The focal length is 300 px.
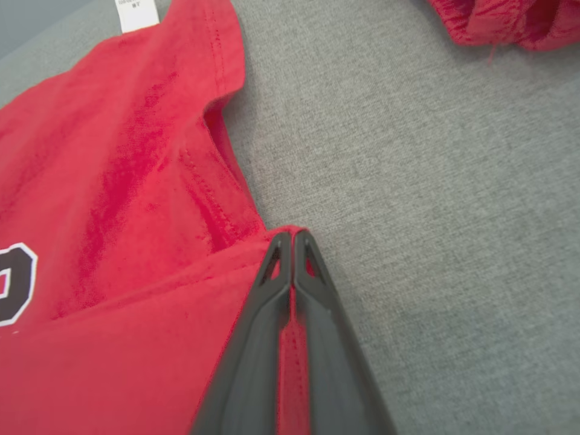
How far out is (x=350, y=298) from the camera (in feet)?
0.383

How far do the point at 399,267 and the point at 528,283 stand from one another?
44 mm

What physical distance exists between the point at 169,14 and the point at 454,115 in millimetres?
163

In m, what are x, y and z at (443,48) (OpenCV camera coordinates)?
(0.072, -0.079, 0.138)

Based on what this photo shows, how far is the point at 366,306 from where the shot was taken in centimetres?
11.5

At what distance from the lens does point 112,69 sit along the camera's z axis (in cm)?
18.1

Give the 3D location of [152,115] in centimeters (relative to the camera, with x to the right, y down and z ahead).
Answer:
(-7.2, -5.4, 15.4)

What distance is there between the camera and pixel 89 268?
0.138 metres

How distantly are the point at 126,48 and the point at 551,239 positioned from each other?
24.3 cm

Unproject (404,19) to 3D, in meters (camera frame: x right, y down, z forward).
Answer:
(0.058, -0.100, 0.149)

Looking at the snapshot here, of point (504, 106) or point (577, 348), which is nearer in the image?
point (577, 348)

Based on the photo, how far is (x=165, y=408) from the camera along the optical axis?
0.107 m

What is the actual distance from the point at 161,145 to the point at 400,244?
124mm

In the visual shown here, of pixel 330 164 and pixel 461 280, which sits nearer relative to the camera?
pixel 461 280

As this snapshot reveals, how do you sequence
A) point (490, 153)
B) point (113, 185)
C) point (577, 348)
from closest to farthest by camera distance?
point (577, 348) → point (490, 153) → point (113, 185)

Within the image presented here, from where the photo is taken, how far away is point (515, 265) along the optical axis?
0.356 ft

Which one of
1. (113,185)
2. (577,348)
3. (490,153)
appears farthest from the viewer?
(113,185)

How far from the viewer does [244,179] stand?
0.140 meters

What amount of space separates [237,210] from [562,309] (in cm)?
12.3

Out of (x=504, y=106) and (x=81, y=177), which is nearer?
(x=504, y=106)

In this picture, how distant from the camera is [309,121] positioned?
5.60 inches

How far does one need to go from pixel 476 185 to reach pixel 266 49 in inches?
4.98

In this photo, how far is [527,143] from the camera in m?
0.119
